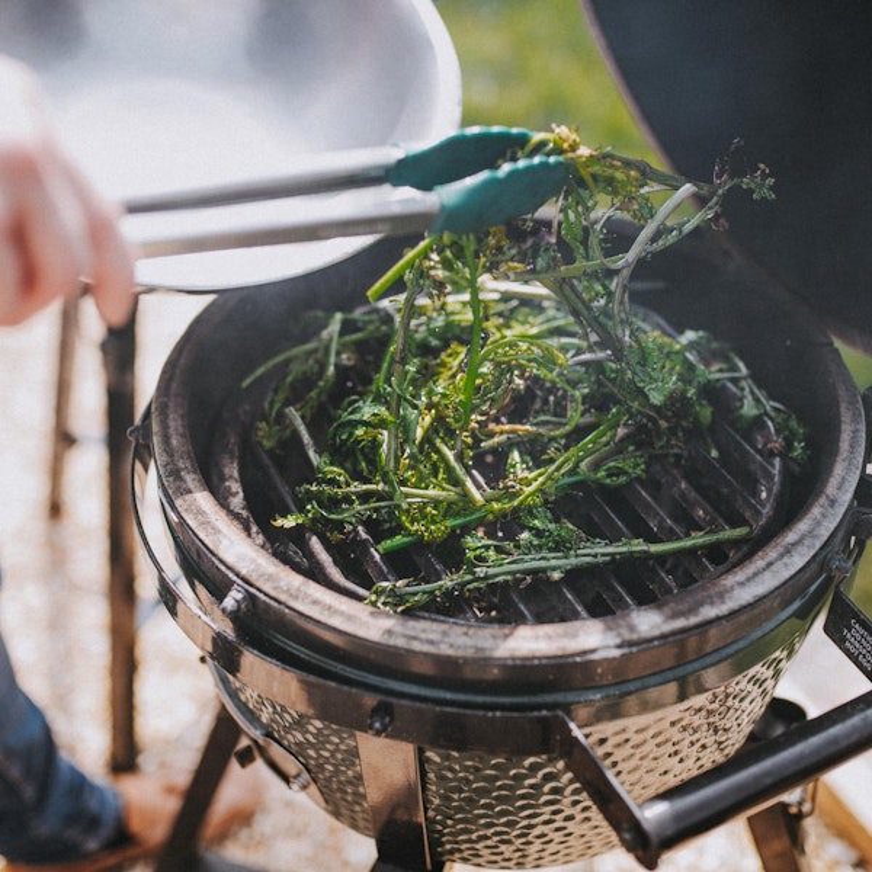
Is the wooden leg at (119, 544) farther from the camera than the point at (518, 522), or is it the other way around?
The wooden leg at (119, 544)
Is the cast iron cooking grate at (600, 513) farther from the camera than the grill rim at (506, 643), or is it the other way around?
The cast iron cooking grate
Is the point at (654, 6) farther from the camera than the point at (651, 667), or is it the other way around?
The point at (654, 6)
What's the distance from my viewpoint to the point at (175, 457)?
29.2 in
